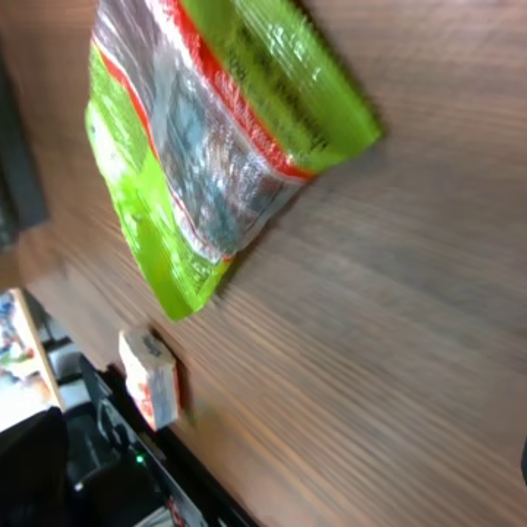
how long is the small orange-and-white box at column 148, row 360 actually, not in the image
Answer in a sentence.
Tip to tip, the small orange-and-white box at column 148, row 360 measures about 8 cm.
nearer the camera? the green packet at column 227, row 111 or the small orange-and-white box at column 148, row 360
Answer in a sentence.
Looking at the green packet at column 227, row 111 and the small orange-and-white box at column 148, row 360, the camera sits closer to the green packet.
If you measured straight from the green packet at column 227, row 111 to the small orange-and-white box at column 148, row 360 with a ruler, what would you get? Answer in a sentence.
The green packet at column 227, row 111 and the small orange-and-white box at column 148, row 360 sit about 25 cm from each other.
